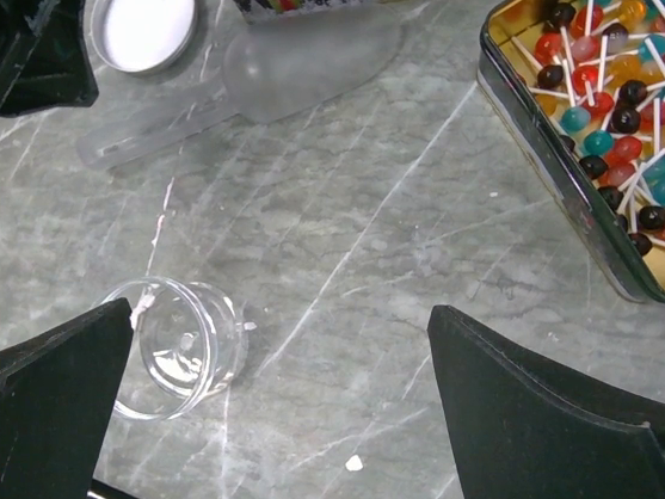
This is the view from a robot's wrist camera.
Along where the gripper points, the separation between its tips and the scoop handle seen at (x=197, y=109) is 0.229 m.
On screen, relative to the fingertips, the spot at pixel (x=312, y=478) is lower.
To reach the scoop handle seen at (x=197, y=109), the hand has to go left.
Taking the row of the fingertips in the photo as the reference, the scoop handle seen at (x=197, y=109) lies above it.
